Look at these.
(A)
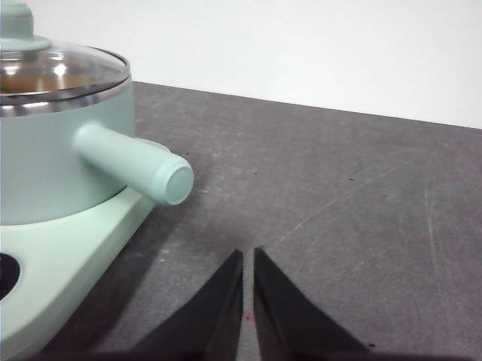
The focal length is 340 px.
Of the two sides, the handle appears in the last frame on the left.
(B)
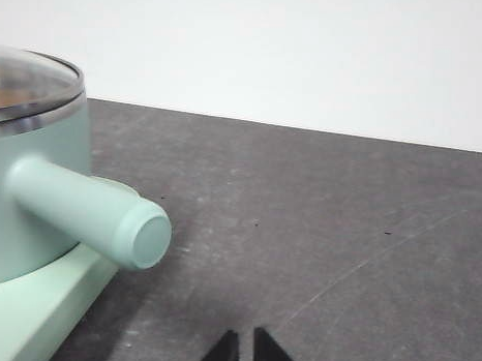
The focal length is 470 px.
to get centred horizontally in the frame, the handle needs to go right.
